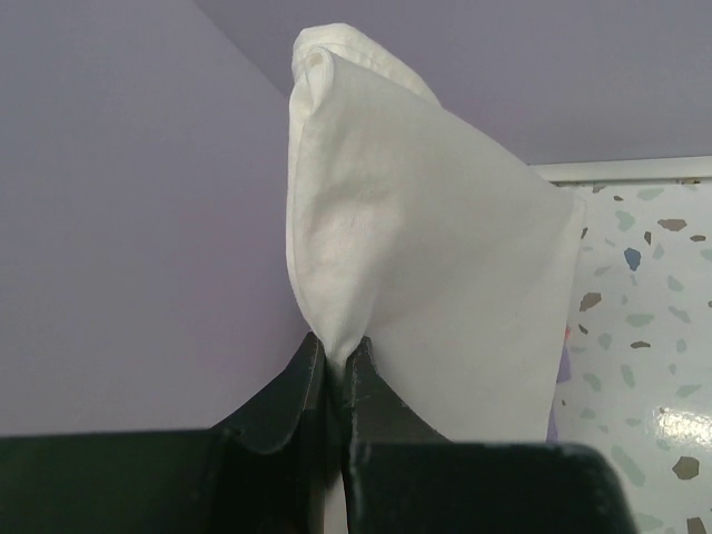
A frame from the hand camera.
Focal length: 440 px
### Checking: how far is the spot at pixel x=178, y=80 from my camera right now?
Maybe 37 cm.

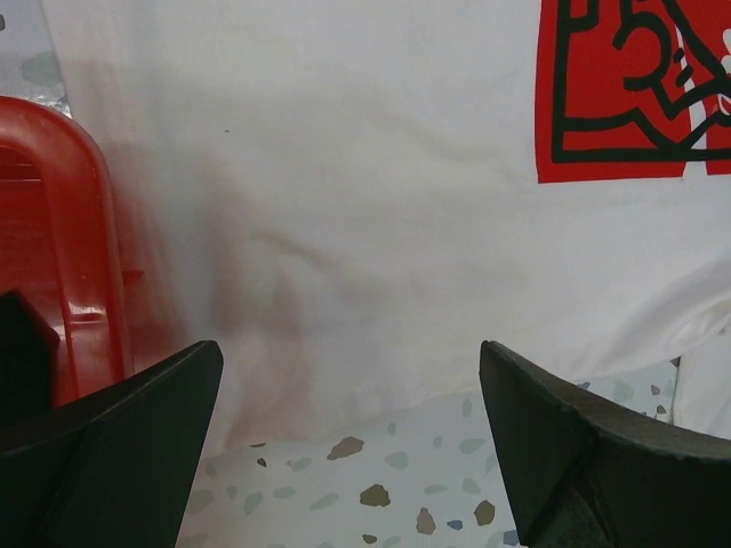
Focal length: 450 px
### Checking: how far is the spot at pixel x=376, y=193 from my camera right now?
Maybe 22 cm.

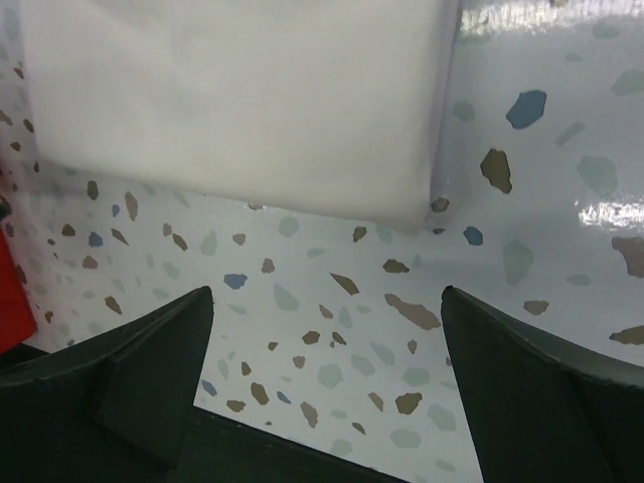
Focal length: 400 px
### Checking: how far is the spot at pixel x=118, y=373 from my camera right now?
Maybe 8 cm.

